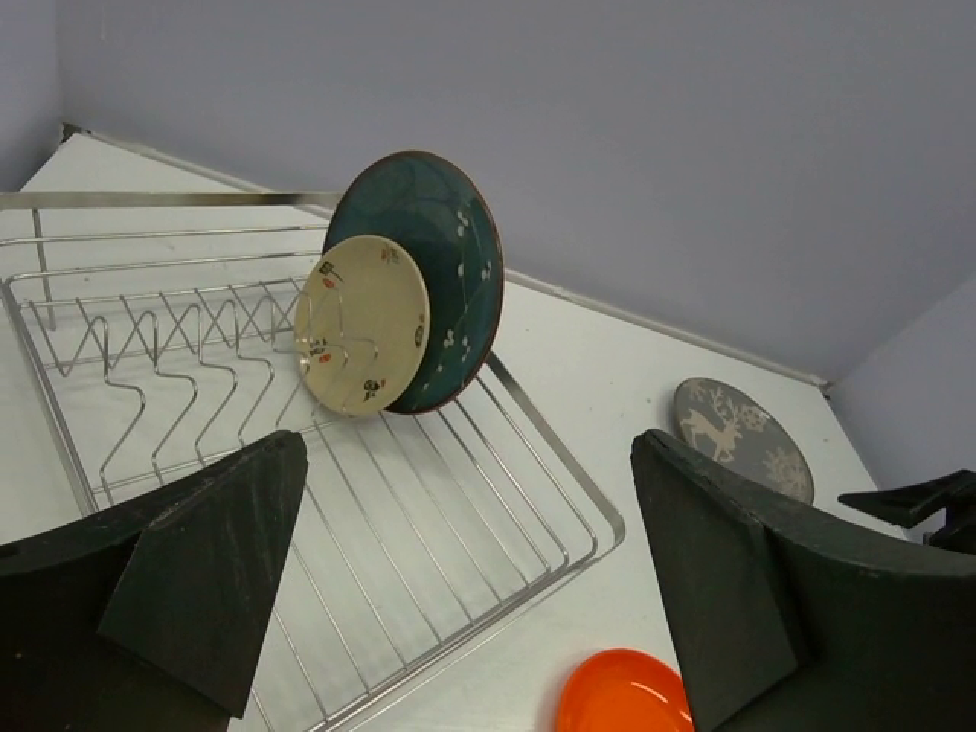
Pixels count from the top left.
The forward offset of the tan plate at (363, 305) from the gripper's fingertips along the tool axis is 28.0 cm.
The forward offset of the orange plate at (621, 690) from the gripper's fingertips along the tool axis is 1.8 cm.
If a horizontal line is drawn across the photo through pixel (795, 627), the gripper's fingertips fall above it.
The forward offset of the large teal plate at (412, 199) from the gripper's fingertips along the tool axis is 32.2 cm.
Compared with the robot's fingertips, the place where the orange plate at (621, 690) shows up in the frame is lower.
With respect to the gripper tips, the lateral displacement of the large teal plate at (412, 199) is 5.6 cm left.
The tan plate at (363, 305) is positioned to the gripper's left.
